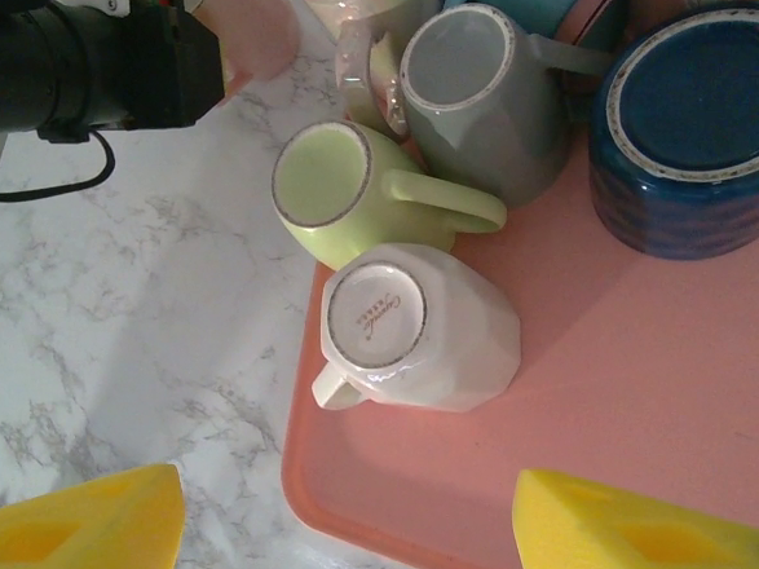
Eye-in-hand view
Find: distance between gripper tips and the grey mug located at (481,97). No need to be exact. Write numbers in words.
One hundred eighty-three millimetres.

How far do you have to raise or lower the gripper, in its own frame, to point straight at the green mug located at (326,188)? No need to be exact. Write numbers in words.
Sixteen millimetres up.

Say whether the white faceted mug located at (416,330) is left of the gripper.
No.

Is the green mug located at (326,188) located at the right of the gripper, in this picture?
No.

